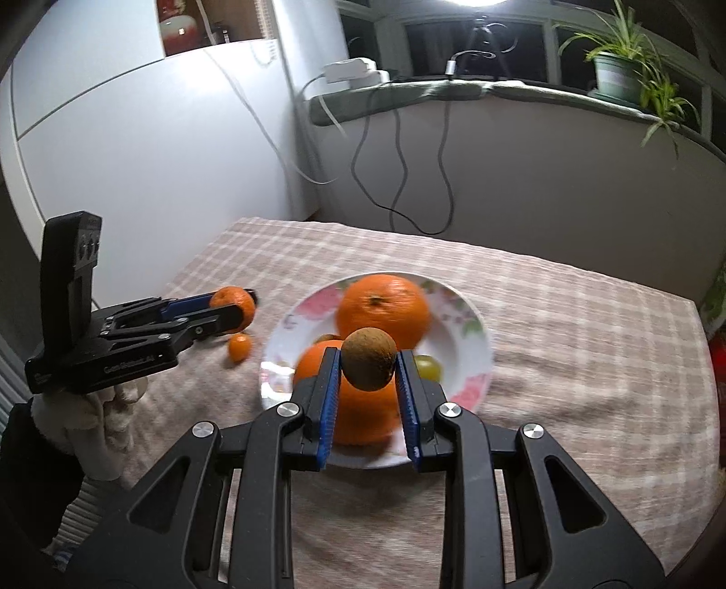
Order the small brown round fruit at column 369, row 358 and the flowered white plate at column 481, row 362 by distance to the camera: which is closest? small brown round fruit
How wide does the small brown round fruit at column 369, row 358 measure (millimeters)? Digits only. 23
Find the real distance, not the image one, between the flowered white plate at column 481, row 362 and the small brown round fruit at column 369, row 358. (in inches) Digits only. 4.3
